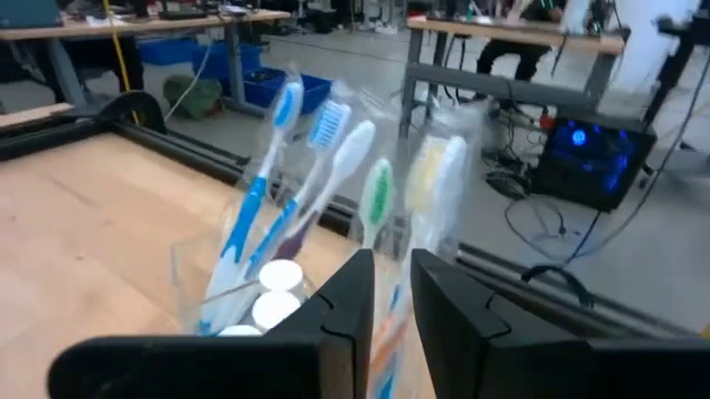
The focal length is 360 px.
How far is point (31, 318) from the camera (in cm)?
26.5
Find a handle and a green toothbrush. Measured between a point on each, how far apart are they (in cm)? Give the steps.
Handle: at (257, 190), depth ≈ 23.4 cm
Green toothbrush: at (378, 192), depth ≈ 15.2 cm
Offset in the image plane ≈ 7.4 cm
Depth offset = 23.4 − 15.2 = 8.2 cm
Straight-line distance = √(offset in the image plane² + depth offset²) = √(7.4² + 8.2²) = 11.0 cm
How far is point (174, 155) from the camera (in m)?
0.48
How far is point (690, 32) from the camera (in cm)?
202.9
